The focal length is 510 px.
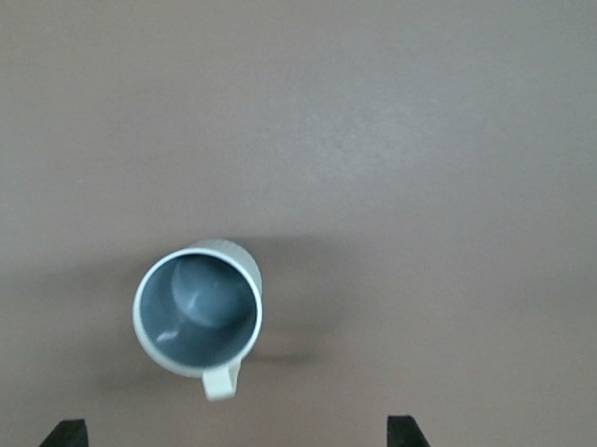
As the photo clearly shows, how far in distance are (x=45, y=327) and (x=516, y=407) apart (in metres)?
0.399

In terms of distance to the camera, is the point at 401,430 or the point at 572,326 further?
the point at 572,326

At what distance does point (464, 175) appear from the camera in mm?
408

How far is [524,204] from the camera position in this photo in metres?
0.411

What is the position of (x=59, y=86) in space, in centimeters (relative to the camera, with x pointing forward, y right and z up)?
(39.2, -18.9, 10.8)

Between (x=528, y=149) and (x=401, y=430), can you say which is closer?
(x=401, y=430)

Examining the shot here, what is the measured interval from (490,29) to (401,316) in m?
0.234

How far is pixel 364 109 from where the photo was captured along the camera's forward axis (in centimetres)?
40.2

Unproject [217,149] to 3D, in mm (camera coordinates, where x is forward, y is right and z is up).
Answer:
(401, -64, 58)

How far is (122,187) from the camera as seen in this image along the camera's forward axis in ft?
1.316

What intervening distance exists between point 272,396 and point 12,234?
0.831 feet

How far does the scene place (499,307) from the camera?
0.417 meters

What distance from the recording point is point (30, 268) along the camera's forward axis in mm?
403

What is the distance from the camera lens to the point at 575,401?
42.6 centimetres

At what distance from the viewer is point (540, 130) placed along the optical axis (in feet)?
1.333

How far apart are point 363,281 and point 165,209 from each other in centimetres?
17.0

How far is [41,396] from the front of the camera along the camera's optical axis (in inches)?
16.24

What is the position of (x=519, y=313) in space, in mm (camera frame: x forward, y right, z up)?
(418, 179, -73)

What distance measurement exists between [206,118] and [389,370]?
0.254m

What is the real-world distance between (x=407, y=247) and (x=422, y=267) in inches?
0.79
